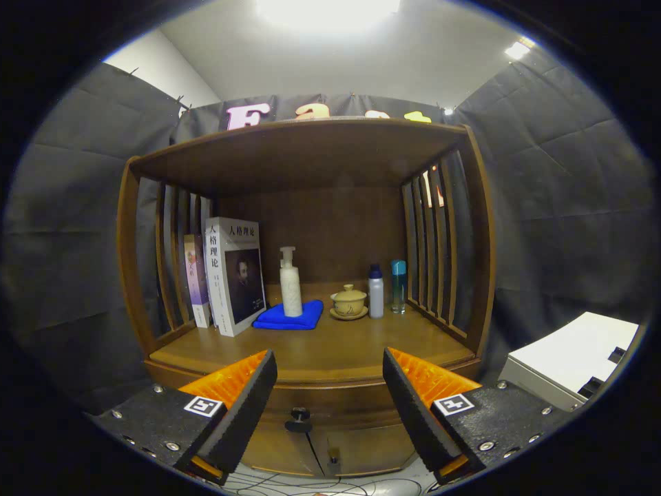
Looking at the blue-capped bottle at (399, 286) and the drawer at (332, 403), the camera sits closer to the drawer.
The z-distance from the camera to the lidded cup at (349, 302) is 46.7cm.
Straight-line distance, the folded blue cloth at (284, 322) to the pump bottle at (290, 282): 10.4cm.
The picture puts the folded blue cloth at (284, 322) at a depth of 44.3cm.
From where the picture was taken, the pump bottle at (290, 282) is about 49.2cm away.
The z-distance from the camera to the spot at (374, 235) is 60.1cm.
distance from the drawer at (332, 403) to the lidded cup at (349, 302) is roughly 25.9cm
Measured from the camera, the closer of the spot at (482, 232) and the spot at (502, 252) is the spot at (482, 232).
